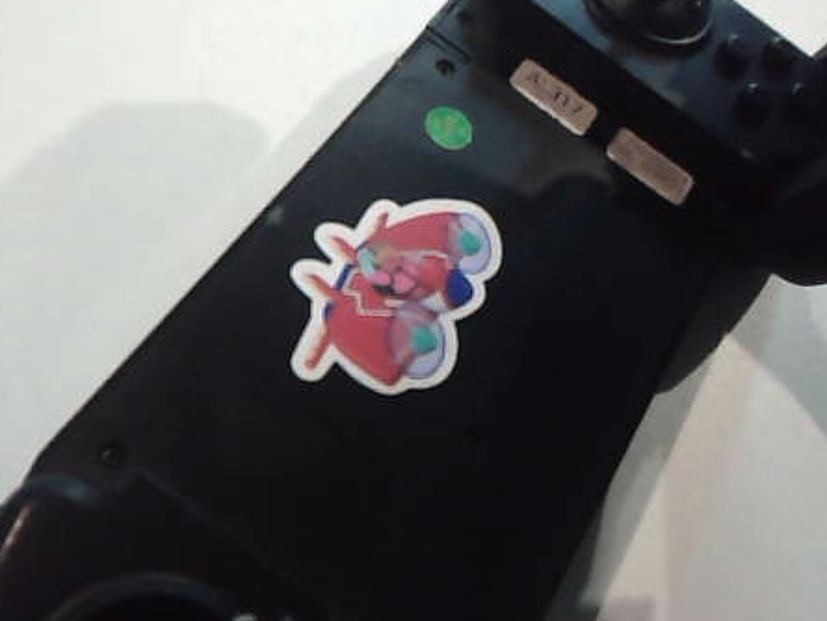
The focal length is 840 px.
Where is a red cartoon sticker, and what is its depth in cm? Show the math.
Pixel: (406, 272)
Edge pixels: (309, 298), (484, 295)
Apparent size = √((484 - 309)² + (298 - 295)²) = 175 px
Physical size ≈ 3.2 cm
Depth = focal length · physical size / apparent size = 840 · 3.2 / 175 = 15.4 cm
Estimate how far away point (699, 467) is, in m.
0.194
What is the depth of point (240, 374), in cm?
13.5
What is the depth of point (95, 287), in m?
0.164
